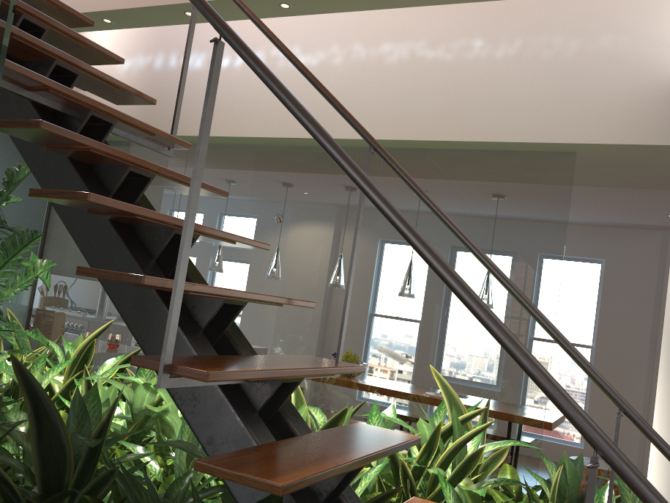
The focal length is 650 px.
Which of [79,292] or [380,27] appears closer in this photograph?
[380,27]

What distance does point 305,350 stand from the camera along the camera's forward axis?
3.66m

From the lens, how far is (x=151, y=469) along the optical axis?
2.26 meters

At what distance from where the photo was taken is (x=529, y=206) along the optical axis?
3.23 m

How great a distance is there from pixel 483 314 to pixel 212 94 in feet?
2.34

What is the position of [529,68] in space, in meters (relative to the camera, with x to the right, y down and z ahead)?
(0.95, -0.90, 3.18)

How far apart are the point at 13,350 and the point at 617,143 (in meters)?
2.94

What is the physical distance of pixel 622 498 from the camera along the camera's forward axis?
190 centimetres

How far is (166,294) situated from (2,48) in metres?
0.67

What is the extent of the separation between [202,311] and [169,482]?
113cm

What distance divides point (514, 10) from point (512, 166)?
78cm

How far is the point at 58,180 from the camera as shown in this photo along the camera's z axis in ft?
6.14

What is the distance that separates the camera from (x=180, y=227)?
1.76 metres

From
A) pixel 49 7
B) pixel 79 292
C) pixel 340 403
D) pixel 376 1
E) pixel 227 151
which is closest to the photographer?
pixel 49 7

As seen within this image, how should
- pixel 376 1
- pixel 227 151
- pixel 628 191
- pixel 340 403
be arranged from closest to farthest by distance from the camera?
pixel 376 1 < pixel 340 403 < pixel 227 151 < pixel 628 191

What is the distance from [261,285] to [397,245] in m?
0.88

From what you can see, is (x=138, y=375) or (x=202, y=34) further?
(x=202, y=34)

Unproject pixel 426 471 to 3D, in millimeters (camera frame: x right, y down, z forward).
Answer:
(367, 883, 2593)

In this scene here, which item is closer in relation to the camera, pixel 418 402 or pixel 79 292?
pixel 418 402

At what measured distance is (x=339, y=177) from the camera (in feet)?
12.2

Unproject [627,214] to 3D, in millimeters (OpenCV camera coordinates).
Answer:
(2564, -324, 5665)

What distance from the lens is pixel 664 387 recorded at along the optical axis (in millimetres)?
2074

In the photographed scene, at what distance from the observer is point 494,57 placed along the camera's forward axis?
129 inches
